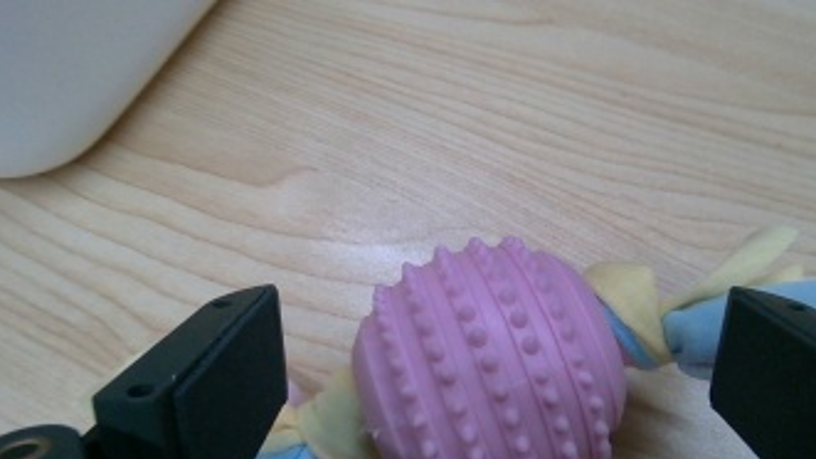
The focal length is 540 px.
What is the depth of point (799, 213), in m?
0.17
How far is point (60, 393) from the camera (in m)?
0.14
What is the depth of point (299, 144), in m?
0.18
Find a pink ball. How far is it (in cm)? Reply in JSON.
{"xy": [489, 376], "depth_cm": 8.9}
